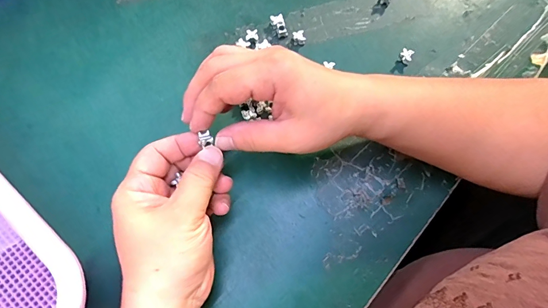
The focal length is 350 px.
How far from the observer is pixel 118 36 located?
0.338 metres

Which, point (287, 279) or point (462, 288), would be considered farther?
point (287, 279)

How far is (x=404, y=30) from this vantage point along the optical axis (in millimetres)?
345

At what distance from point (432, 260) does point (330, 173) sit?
0.442 ft

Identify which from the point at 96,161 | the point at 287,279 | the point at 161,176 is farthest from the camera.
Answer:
the point at 96,161

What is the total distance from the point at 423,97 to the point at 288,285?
167mm

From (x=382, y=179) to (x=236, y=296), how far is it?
0.485 feet

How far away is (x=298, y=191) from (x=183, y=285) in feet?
0.400

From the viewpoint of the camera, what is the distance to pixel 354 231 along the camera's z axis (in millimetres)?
280

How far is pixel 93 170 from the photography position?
0.295m

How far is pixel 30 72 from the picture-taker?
0.325 metres

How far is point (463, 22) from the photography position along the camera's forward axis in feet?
1.142

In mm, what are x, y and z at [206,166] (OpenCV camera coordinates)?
(-44, 8, 232)

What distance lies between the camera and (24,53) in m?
0.333

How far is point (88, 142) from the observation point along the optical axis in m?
0.304

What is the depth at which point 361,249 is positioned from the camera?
27.6cm

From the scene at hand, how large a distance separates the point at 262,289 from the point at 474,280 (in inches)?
5.63

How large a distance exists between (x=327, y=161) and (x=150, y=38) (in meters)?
0.205

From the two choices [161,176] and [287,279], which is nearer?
[161,176]

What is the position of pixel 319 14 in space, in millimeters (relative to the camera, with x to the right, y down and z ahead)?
(45, -138, 348)

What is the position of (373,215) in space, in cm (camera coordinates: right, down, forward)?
(8.0, 4.9, 28.6)

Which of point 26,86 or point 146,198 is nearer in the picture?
point 146,198

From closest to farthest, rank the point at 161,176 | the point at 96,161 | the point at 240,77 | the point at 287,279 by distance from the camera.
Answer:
1. the point at 240,77
2. the point at 161,176
3. the point at 287,279
4. the point at 96,161
